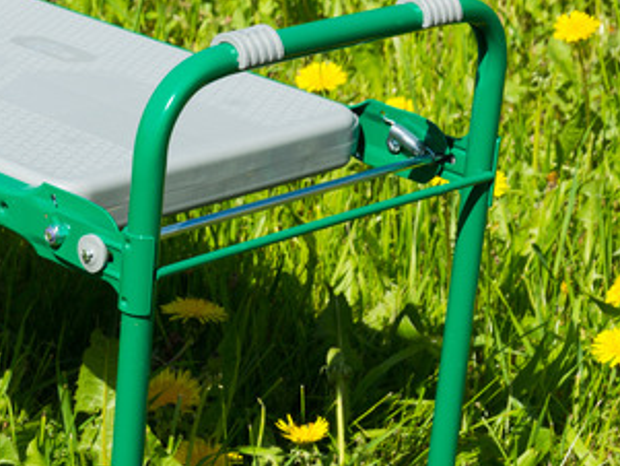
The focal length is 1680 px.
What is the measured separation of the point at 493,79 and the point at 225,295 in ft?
2.51

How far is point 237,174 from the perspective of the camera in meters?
1.54

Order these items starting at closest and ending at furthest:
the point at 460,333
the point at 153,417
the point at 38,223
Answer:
1. the point at 38,223
2. the point at 460,333
3. the point at 153,417

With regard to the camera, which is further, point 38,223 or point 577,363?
point 577,363

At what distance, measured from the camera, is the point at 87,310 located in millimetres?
2356

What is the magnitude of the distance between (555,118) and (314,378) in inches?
30.8

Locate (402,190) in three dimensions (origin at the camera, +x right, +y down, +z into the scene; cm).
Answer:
(14, -6, 260)

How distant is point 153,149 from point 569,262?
3.75ft

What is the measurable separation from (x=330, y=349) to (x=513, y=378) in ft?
0.80

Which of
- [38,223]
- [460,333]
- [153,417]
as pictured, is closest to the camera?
[38,223]

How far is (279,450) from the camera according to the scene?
189 cm

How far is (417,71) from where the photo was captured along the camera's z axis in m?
2.87

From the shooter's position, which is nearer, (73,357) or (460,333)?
(460,333)

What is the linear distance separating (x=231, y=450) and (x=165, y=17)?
1.27 metres

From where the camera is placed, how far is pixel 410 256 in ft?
7.62

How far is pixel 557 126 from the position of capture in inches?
107

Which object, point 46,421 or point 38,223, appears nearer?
point 38,223

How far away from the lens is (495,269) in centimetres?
233

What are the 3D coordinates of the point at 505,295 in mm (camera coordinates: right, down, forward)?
(259, 84, 2287)

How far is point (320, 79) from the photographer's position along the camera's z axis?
99.2 inches

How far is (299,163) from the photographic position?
162cm

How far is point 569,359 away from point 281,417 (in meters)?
0.37

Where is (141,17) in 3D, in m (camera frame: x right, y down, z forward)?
(-0.30, -0.38, 2.96)
